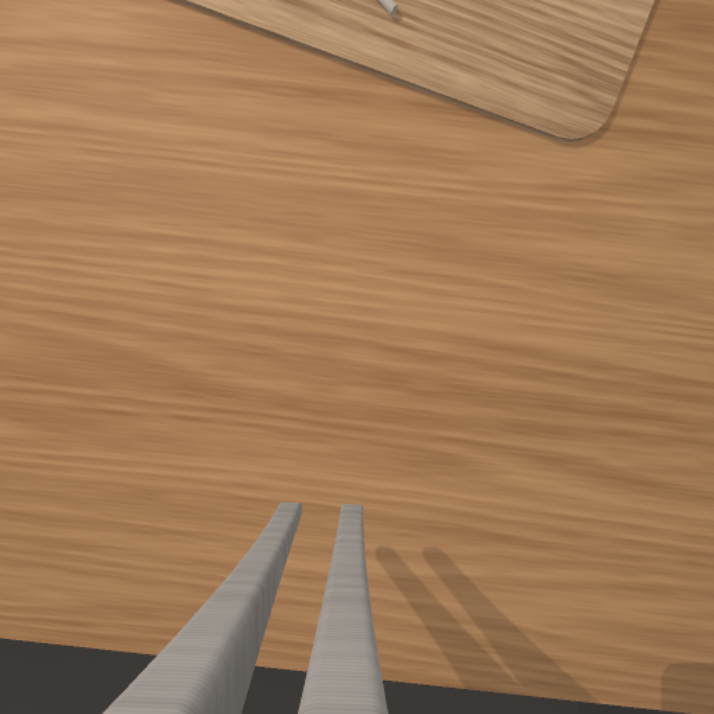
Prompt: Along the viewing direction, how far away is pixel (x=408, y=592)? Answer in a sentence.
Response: That's 0.149 m.

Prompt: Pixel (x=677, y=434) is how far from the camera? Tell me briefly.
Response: Looks like 0.140 m.

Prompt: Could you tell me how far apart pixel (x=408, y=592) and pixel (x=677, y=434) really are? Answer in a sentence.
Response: It comes to 0.115 m.

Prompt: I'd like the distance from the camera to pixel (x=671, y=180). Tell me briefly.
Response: About 0.133 m from the camera.

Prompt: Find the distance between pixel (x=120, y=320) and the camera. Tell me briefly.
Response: 0.144 m, roughly.

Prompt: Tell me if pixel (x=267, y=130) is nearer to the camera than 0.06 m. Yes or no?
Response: No

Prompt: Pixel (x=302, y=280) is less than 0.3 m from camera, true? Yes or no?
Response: Yes

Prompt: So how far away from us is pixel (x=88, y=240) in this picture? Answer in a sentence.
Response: I'd estimate 0.142 m.

